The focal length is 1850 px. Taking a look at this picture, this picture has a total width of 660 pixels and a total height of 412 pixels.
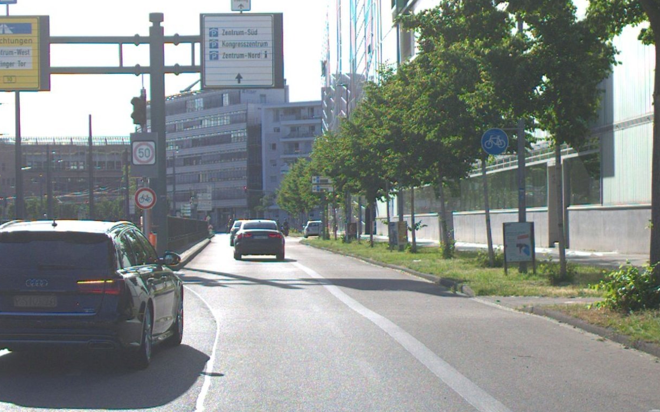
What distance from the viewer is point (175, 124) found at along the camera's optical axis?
50288 mm

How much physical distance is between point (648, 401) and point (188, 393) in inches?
157

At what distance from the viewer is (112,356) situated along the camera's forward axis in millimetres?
16689

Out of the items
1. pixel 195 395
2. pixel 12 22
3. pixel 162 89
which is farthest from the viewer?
pixel 12 22

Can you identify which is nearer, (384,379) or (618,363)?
(384,379)

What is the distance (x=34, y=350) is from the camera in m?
16.4

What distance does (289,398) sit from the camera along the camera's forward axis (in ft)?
51.4

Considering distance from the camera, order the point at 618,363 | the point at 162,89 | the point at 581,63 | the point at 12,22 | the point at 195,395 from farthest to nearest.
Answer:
the point at 12,22
the point at 162,89
the point at 581,63
the point at 618,363
the point at 195,395

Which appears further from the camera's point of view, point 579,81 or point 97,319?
point 579,81

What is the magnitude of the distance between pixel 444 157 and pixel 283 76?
578 cm

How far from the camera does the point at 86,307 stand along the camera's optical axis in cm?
1647

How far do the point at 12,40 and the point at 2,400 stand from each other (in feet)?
138

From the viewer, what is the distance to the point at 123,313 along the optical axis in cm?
1657

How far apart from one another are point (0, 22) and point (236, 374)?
3979cm

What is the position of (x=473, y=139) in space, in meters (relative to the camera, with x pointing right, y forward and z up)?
(3.58, 45.95, 1.65)

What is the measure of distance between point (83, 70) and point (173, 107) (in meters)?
7.30

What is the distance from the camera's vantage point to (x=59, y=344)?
1645 centimetres

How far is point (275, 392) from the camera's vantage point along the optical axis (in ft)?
53.2

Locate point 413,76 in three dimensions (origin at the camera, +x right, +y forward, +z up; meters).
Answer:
(2.94, 64.86, 4.53)

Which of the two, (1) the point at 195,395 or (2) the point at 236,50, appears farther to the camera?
(2) the point at 236,50

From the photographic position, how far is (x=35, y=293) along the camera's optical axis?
16.5 metres

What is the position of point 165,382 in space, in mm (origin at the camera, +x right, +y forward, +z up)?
(-1546, 17372, -1649)

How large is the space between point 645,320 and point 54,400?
10.5m
